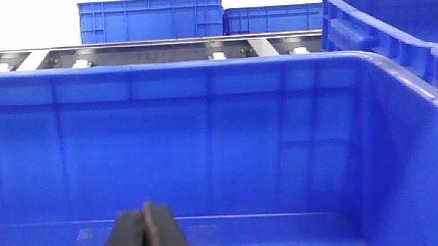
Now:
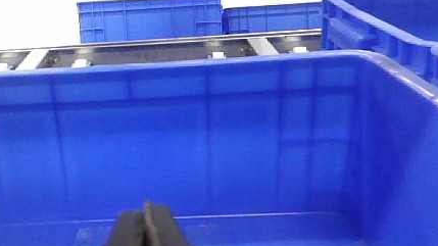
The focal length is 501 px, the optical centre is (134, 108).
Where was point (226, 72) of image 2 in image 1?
[227, 73]
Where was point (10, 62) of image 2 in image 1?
[11, 63]
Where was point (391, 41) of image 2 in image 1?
[391, 42]
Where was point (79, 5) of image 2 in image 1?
[79, 6]
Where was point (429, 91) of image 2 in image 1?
[429, 92]
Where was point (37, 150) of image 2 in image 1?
[38, 151]
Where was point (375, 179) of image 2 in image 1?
[375, 179]
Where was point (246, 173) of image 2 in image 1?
[247, 173]
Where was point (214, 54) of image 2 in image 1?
[215, 55]
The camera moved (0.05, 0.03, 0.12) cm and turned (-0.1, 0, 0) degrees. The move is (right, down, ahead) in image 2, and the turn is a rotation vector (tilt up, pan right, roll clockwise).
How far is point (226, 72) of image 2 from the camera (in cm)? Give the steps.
In image 1: (227, 73)
Lens distortion: small
Without the rotation = (227, 73) rotated by (0.1, 0, 0) degrees = (227, 72)
Disparity in x = 227 - 226 = 1 px, too small to triangulate
Estimated depth: about 44.0 cm
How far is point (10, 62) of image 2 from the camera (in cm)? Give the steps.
In image 1: (11, 63)
Lens distortion: small
Without the rotation = (11, 63) rotated by (0.1, 0, 0) degrees = (11, 62)
Disparity in x = 11 - 10 = 1 px, too small to triangulate
Estimated depth: about 114.0 cm
